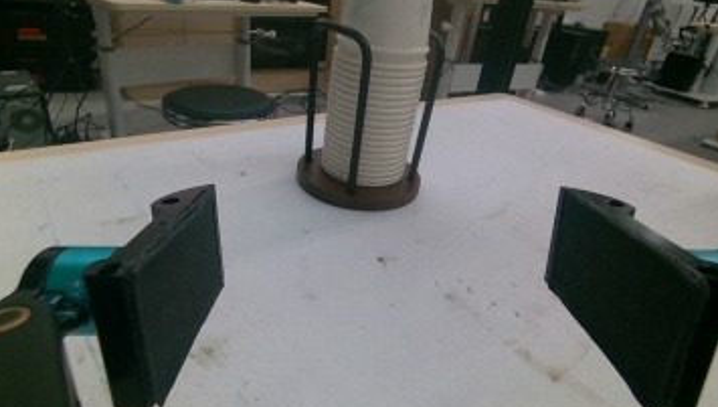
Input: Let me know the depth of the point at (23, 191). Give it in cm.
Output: 30.8
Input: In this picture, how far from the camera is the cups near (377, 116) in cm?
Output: 32.7
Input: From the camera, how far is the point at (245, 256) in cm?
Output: 27.7
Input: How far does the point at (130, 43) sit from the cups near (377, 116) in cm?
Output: 184.3
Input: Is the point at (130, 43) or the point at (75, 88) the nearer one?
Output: point at (130, 43)
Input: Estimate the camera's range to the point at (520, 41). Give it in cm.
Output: 143.9
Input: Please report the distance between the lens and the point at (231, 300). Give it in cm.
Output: 24.0
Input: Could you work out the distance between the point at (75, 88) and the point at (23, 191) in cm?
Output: 246.4
